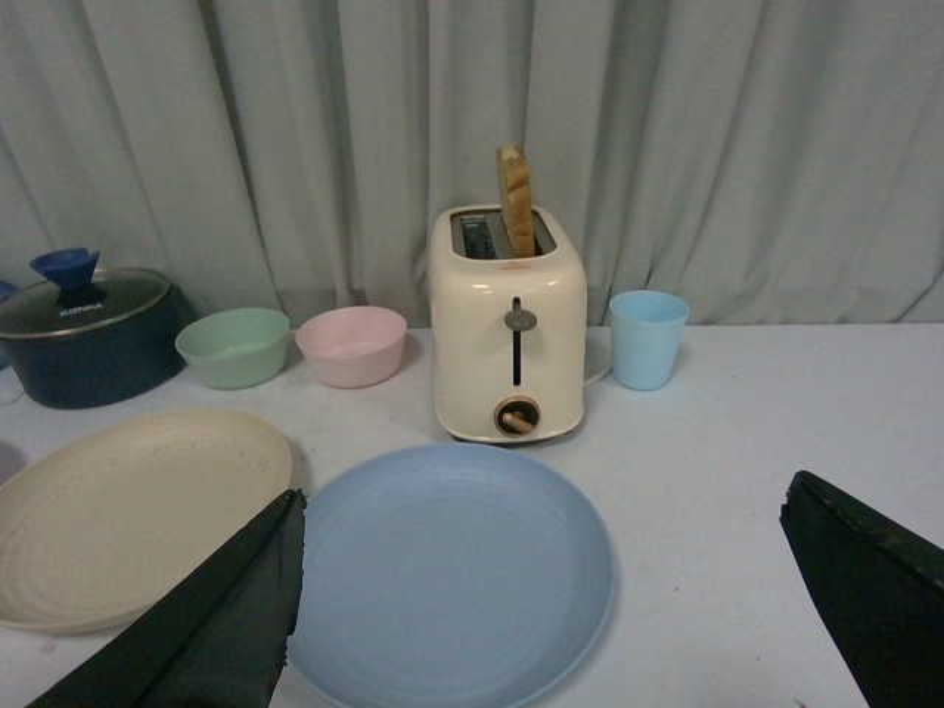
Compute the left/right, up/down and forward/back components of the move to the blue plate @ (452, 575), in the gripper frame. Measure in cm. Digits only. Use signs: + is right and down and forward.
-2.2, 25.5, 19.5
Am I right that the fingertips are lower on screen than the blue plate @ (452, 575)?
no
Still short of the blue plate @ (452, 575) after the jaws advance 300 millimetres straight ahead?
no
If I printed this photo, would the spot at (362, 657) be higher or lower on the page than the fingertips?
lower
